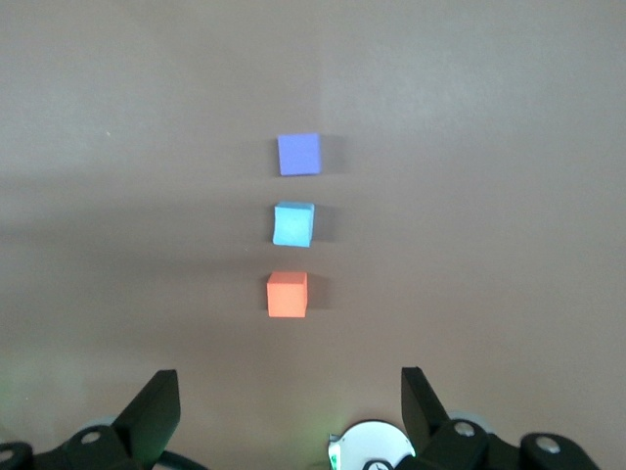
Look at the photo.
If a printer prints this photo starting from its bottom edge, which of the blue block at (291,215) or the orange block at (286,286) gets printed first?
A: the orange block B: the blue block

A

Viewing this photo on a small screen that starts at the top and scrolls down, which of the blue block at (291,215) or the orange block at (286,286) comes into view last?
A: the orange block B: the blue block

A

